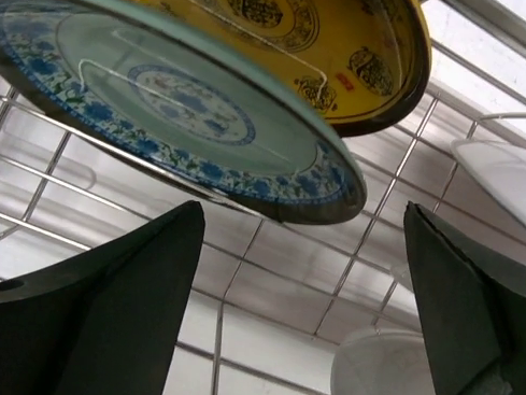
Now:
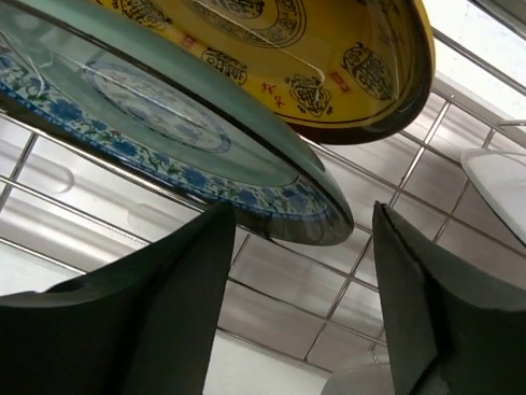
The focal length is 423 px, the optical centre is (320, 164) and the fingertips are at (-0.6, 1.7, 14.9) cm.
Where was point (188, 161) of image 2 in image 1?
[207, 156]
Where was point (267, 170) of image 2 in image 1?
[285, 158]
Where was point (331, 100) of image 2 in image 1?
[336, 98]
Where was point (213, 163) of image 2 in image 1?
[232, 156]
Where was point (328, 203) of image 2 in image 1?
[341, 183]
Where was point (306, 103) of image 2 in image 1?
[312, 102]
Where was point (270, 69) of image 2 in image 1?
[282, 71]
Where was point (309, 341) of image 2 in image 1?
[318, 317]
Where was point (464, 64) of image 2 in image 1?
[448, 66]
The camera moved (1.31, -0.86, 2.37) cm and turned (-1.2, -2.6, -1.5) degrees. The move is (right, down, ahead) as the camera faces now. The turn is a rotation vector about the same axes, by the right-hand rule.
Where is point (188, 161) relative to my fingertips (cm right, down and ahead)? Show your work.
In image 1: (207, 156)
Lens distortion: small
Corrected for the turn = (207, 156) rotated by (1.2, 2.6, 1.5) degrees = (228, 145)
Parallax in x = 228 - 188 = 40 px
Pixels from centre = 228 - 320 = -92 px
Depth = (focal length * move right - pixels from centre * move ahead) / parallax = (423 * 1.31 - (-92) * 2.37) / 40 = (554.13 - (-218.04)) / 40 = 772.17 / 40 = 19.3 cm
Right of the camera = (x - centre x) * depth / focal length = (188 - 320) * 19.3 / 423 = -6.0 cm
Down from the camera = (y - centre y) * depth / focal length = (161 - 164) * 19.3 / 423 = -0.1 cm
From the fingertips = (right, down, depth) - fingertips = (-6.0, -0.1, 19.3) - (-0.6, 1.7, 14.9) = (-5.4, -1.8, 4.4) cm
Between the fingers? no
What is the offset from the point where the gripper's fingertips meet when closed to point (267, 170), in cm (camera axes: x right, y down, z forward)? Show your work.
In image 1: (285, 158)
Lens distortion: small
Corrected for the turn = (285, 158) rotated by (1.2, 2.6, 1.5) degrees = (305, 149)
Parallax in x = 305 - 267 = 38 px
Pixels from centre = 305 - 320 = -15 px
Depth = (focal length * move right - pixels from centre * move ahead) / parallax = (423 * 1.31 - (-15) * 2.37) / 38 = (554.13 - (-35.55)) / 38 = 589.68 / 38 = 15.5 cm
Right of the camera = (x - centre x) * depth / focal length = (267 - 320) * 15.5 / 423 = -1.9 cm
Down from the camera = (y - centre y) * depth / focal length = (170 - 164) * 15.5 / 423 = 0.2 cm
From the fingertips = (right, down, depth) - fingertips = (-1.9, 0.2, 15.5) - (-0.6, 1.7, 14.9) = (-1.3, -1.5, 0.6) cm
Between the fingers? maybe
